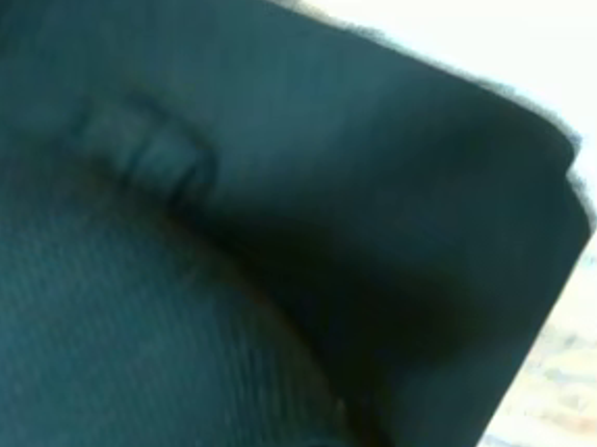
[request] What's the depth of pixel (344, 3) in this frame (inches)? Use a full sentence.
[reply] Seen from the camera, pixel (344, 3) lies at a depth of 6 in.
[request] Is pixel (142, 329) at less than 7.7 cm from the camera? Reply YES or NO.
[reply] NO
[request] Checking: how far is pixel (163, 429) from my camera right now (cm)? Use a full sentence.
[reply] The z-distance from the camera to pixel (163, 429) is 13 cm.
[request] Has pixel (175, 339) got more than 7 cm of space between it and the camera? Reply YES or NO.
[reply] YES
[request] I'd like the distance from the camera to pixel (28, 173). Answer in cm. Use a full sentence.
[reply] Pixel (28, 173) is at a depth of 16 cm.
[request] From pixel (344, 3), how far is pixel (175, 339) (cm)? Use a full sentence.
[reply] As the crow flies, pixel (344, 3) to pixel (175, 339) is 8 cm.
